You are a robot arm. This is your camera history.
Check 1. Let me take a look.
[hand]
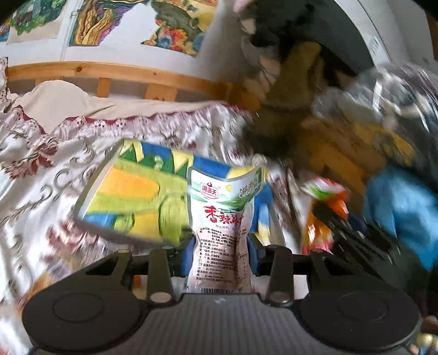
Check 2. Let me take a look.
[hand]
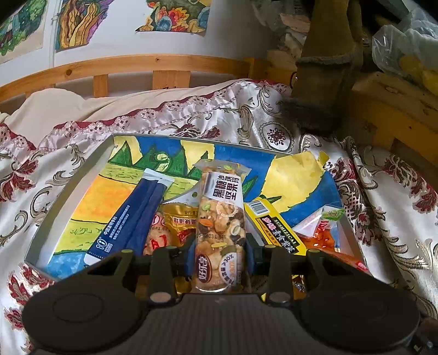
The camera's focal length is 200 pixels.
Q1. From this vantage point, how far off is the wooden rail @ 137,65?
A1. Approx. 19.4in

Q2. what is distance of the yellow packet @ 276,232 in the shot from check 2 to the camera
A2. Approx. 7.5in

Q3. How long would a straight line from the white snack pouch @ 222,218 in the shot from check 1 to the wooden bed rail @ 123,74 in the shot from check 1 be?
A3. Approx. 27.4in

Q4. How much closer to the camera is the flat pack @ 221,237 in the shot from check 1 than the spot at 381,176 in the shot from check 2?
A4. 4.0in

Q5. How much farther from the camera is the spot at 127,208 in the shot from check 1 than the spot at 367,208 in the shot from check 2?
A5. 3.7in

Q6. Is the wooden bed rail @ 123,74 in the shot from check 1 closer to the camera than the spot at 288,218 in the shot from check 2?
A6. No

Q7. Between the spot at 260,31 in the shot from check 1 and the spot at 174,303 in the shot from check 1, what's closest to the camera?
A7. The spot at 174,303 in the shot from check 1

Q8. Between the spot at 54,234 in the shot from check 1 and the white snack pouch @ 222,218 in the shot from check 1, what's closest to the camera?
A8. The white snack pouch @ 222,218 in the shot from check 1

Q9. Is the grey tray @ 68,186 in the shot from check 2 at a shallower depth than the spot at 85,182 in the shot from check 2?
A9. Yes

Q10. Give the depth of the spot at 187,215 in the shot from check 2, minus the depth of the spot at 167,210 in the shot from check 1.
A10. -6.6in

